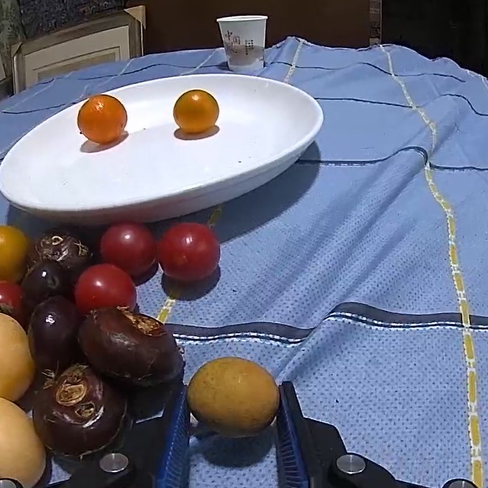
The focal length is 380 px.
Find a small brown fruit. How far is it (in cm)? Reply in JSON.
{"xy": [233, 396], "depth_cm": 10.6}
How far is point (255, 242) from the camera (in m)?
0.205
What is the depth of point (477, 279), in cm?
16.8
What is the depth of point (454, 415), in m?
0.125
